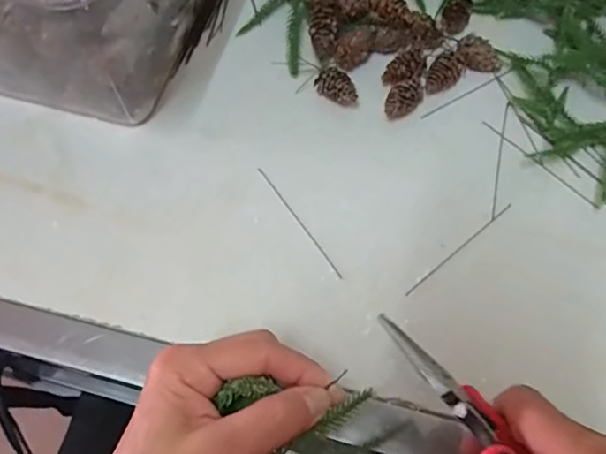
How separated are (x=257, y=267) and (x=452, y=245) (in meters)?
0.132

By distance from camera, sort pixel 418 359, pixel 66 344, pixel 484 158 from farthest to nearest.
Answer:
1. pixel 484 158
2. pixel 66 344
3. pixel 418 359

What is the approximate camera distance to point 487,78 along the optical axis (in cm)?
42.6

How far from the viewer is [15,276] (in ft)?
1.209

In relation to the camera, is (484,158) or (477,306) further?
(484,158)

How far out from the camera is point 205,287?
0.367m

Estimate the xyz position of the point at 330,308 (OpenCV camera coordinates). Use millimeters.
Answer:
(18, 52, 355)

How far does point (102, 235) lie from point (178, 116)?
4.20 inches

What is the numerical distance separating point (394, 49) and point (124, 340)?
0.291m

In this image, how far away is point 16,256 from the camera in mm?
373

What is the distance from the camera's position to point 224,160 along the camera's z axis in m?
0.404

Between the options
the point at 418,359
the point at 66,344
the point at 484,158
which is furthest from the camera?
the point at 484,158

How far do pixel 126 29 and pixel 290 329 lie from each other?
0.724ft

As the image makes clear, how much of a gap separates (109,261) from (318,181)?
0.507 ft

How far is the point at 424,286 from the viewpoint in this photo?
0.359 metres

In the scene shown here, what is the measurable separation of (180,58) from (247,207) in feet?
0.467

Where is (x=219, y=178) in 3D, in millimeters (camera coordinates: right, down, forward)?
(-60, -35, 399)

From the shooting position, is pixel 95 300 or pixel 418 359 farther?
pixel 95 300

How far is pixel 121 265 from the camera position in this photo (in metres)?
0.374

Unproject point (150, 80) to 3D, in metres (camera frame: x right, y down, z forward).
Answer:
(-0.111, -0.107, 0.403)

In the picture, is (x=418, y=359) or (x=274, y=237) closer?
(x=418, y=359)

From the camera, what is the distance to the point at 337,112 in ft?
1.371

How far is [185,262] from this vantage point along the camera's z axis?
37.5 centimetres
